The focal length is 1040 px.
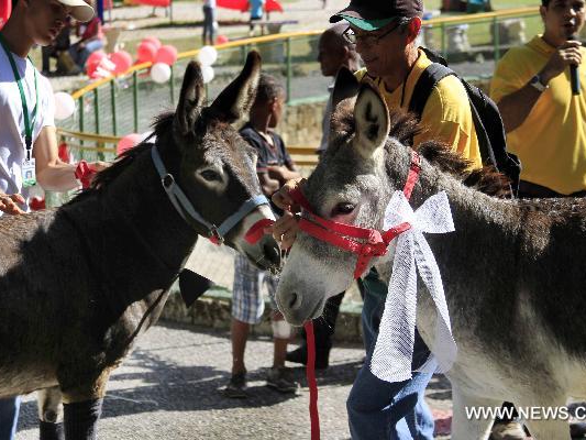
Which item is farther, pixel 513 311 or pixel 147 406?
pixel 147 406

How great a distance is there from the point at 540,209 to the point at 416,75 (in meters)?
0.85

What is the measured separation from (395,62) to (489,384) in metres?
1.46

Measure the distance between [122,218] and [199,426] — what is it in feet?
7.82

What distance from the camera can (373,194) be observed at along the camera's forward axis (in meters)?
3.92

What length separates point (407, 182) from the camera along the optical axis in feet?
13.1

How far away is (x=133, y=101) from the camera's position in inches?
489

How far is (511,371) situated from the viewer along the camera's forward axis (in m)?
3.89

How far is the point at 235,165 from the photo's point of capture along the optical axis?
190 inches

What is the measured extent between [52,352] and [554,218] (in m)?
2.21

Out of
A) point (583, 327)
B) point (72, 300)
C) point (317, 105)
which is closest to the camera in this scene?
point (583, 327)

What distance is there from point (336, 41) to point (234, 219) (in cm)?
329

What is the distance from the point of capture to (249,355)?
27.0 ft

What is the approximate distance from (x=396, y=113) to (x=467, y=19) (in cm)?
1514

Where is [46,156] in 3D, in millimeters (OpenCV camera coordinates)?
(-1287, -331, 5456)

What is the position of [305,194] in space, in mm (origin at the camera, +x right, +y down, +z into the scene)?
(47, -100, 4011)

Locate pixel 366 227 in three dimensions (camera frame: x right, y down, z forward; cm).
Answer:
(28, 3, 392)

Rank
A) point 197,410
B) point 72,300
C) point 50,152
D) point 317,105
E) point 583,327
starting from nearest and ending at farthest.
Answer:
point 583,327
point 72,300
point 50,152
point 197,410
point 317,105

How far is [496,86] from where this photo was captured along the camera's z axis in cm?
634

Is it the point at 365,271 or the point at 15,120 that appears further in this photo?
the point at 15,120

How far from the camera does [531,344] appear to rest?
3.87m

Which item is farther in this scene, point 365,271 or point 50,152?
point 50,152

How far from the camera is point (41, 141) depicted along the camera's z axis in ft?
17.8
